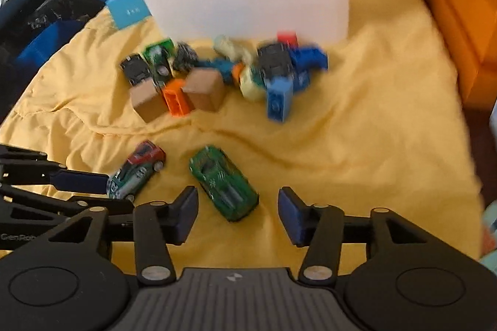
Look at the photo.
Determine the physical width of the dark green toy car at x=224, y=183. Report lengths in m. 0.028
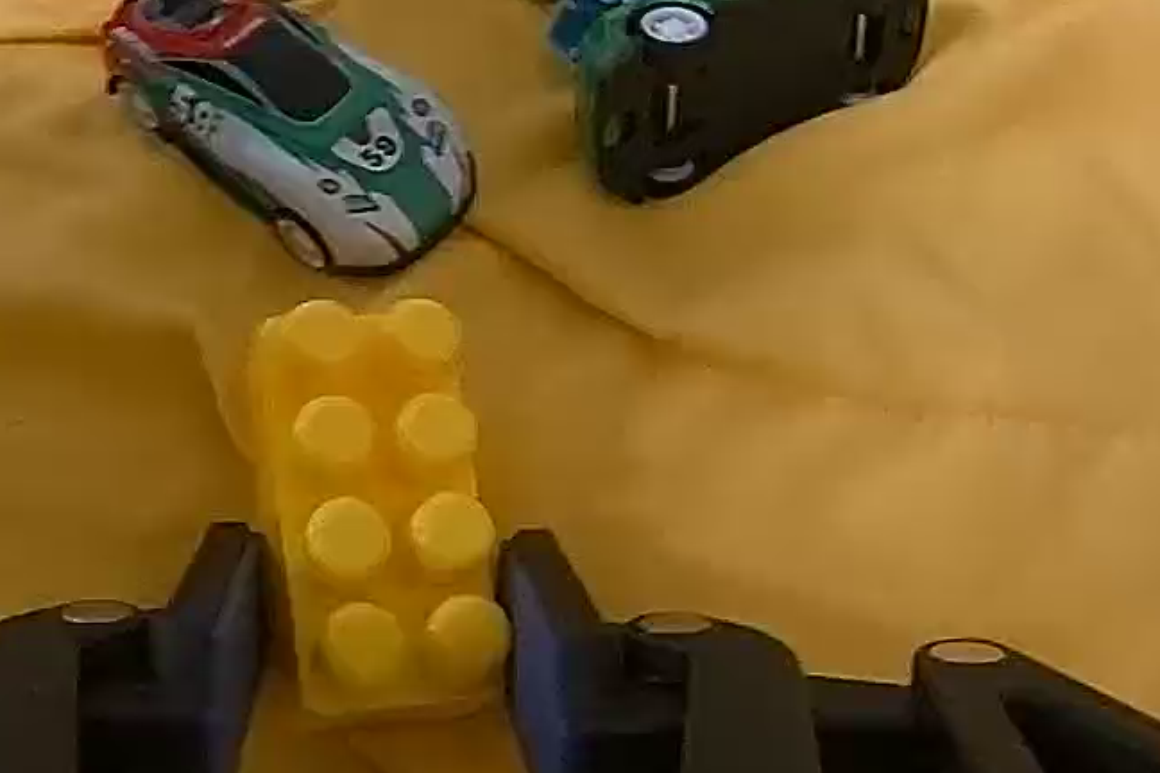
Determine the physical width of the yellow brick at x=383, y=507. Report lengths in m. 0.022
